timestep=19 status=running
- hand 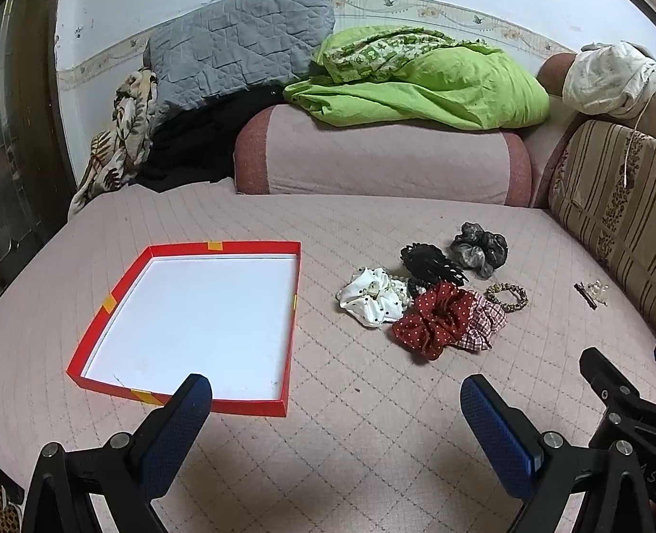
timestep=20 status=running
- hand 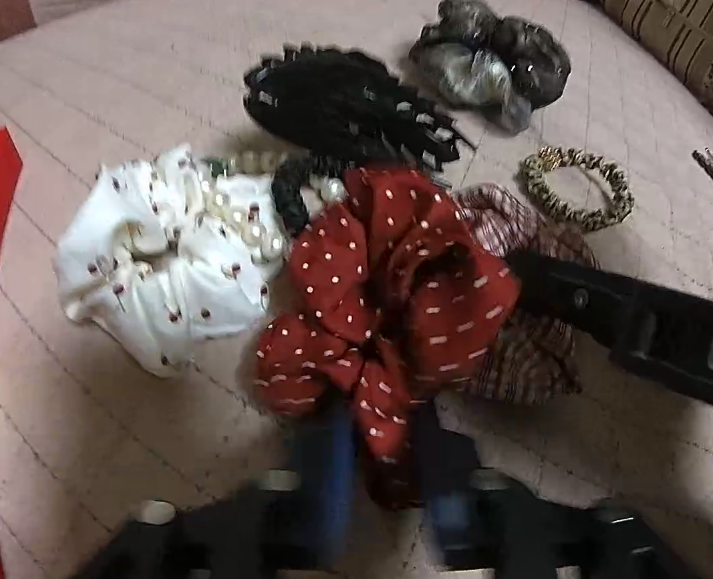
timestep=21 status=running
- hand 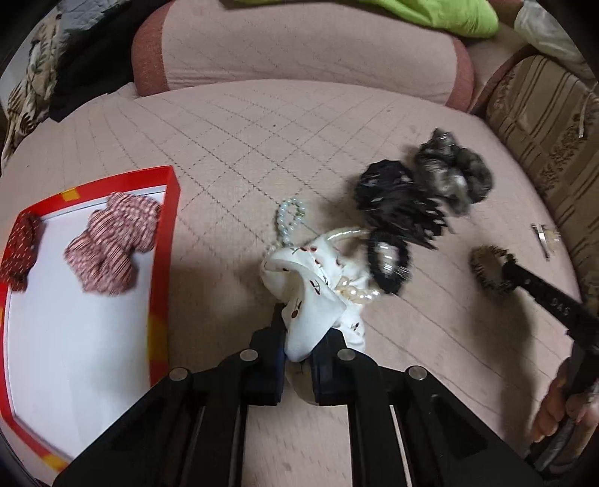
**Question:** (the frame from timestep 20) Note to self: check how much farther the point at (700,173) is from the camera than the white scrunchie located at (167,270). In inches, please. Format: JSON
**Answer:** {"estimate_in": 4.4}

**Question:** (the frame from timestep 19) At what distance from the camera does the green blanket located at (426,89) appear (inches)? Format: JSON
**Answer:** {"estimate_in": 23.2}

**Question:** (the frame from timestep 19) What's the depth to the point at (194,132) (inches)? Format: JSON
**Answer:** {"estimate_in": 27.1}

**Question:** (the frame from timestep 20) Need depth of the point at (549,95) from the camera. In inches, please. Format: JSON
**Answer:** {"estimate_in": 7.9}

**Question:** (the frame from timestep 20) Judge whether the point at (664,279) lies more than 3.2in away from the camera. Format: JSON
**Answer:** {"estimate": true}

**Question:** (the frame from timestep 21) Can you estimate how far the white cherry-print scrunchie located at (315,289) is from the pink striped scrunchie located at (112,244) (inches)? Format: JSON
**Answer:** {"estimate_in": 5.3}

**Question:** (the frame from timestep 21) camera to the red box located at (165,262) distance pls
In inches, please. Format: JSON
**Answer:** {"estimate_in": 5.6}

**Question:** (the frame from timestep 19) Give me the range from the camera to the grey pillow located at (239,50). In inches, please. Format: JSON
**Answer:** {"estimate_in": 24.6}

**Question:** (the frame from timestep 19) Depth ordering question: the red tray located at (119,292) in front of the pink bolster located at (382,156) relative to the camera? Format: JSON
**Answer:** {"estimate": true}

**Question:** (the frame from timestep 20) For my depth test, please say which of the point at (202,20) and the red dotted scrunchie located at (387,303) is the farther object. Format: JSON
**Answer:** {"estimate": "point at (202,20)"}

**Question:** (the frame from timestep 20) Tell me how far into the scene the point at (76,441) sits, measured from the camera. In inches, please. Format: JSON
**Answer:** {"estimate_in": 4.4}

